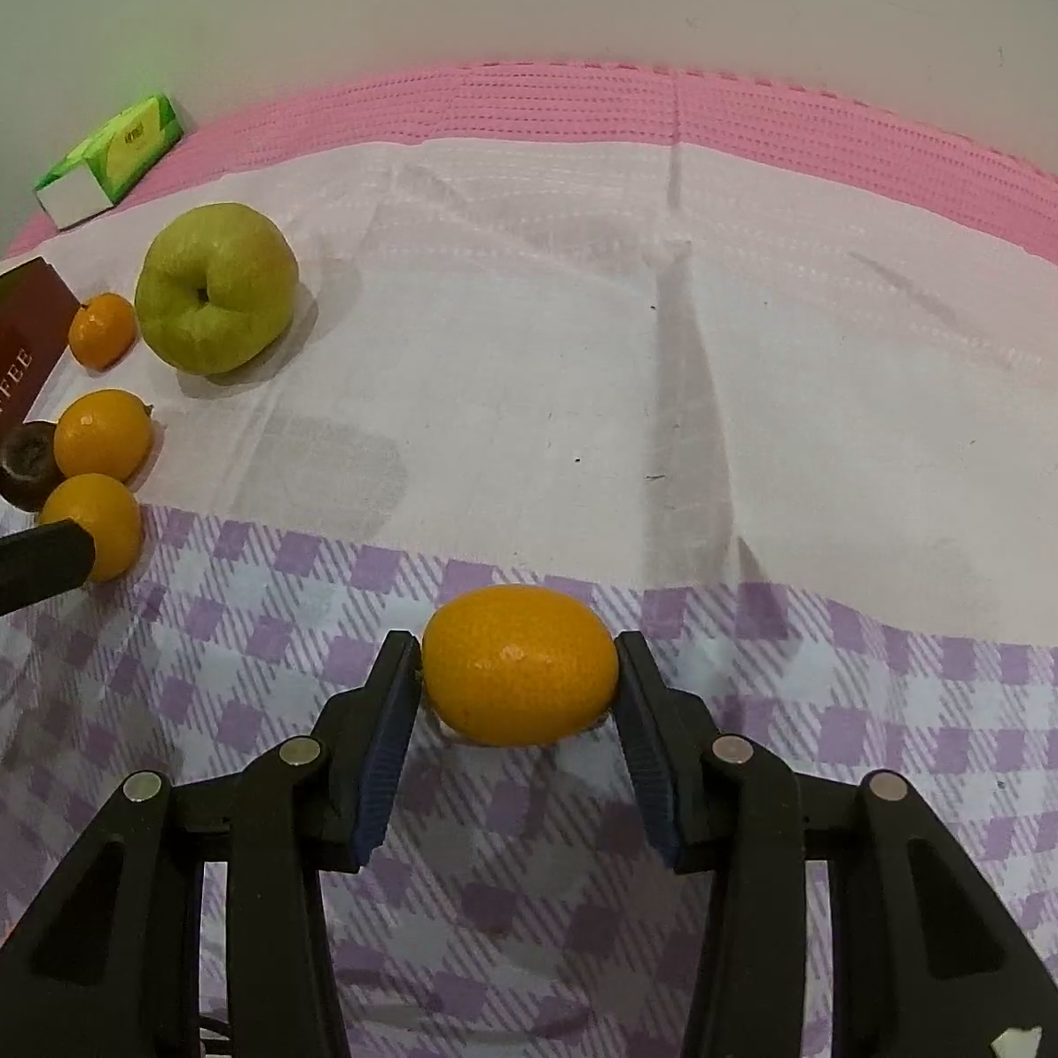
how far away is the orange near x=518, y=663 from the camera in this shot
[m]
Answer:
0.098 m
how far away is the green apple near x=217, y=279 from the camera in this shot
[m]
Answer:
0.151 m
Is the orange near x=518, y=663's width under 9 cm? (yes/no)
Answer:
yes
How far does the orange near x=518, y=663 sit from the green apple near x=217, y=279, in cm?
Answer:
15.3 cm
